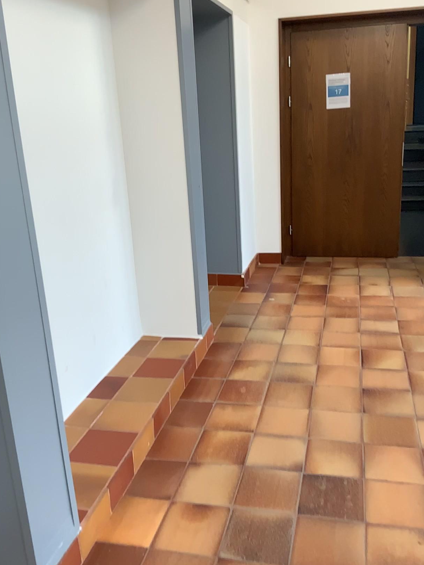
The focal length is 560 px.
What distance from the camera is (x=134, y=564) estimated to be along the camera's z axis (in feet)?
6.36

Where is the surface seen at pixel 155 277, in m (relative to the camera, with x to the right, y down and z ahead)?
(-0.35, -0.03, 3.45)

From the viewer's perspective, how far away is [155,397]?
2791mm

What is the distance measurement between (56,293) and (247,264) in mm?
2649

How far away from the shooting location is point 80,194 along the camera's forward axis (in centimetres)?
275

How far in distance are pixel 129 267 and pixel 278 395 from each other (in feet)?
3.84

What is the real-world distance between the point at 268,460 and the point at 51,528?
3.22 ft

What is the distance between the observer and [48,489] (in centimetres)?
179

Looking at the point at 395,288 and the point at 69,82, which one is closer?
the point at 69,82

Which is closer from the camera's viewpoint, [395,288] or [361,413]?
[361,413]

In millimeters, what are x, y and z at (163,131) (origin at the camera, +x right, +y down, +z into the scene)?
(-277, -861, 3150)

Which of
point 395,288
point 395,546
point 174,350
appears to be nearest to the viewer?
point 395,546

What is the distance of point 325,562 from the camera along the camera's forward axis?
189cm

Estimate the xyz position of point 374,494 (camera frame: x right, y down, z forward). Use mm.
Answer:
(638, 830, 2200)

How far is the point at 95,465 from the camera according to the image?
229cm

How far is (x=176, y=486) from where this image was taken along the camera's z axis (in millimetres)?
2316

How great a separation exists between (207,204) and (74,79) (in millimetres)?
2062

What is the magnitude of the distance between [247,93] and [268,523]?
11.3 feet

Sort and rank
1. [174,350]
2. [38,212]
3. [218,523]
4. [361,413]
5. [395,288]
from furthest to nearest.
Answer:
1. [395,288]
2. [174,350]
3. [361,413]
4. [38,212]
5. [218,523]

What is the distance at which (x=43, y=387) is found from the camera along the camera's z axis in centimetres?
172

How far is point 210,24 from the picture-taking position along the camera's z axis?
14.1 feet

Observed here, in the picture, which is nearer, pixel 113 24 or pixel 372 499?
pixel 372 499

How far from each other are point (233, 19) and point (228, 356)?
2.62 m
